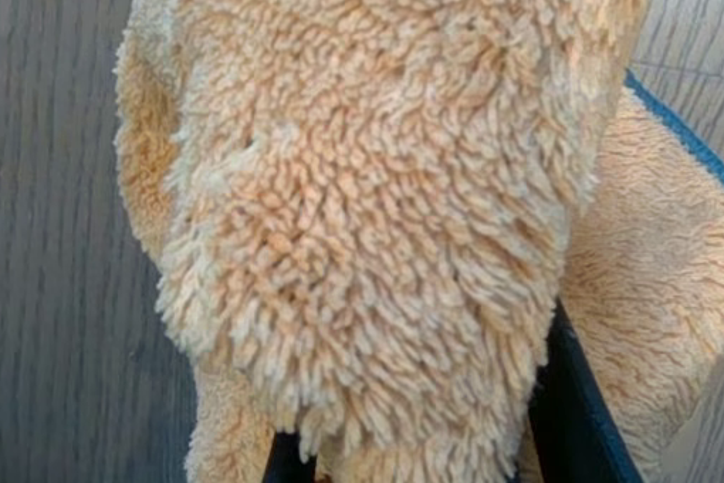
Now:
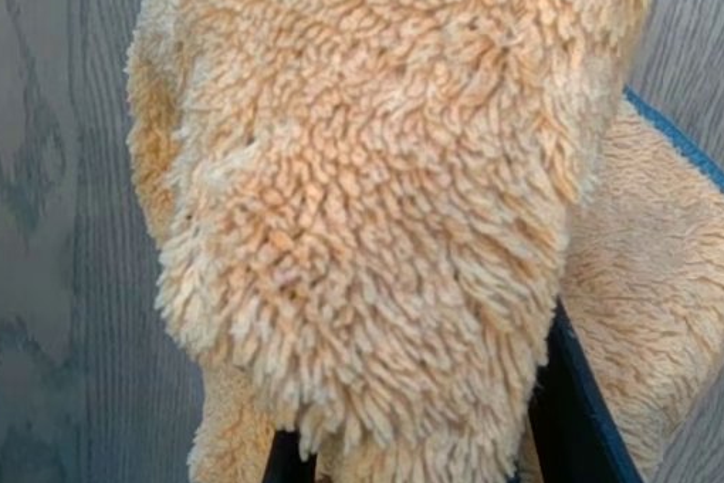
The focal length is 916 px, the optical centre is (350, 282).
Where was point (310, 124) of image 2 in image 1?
moved
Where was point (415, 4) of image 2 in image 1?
moved
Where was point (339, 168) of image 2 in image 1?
moved
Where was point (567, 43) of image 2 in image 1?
moved
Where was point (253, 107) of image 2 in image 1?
moved
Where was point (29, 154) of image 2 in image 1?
out of view
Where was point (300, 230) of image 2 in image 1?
moved
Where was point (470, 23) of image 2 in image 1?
moved
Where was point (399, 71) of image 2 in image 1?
moved
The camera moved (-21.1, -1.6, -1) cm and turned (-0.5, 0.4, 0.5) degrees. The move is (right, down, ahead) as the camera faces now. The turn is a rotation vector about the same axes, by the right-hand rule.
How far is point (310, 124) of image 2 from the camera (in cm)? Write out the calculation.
Same point in image 1: it moved, so can't triangulate
Depth: about 8.9 cm
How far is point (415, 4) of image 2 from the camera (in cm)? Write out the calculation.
Same point in image 1: it moved, so can't triangulate
Depth: about 8.9 cm
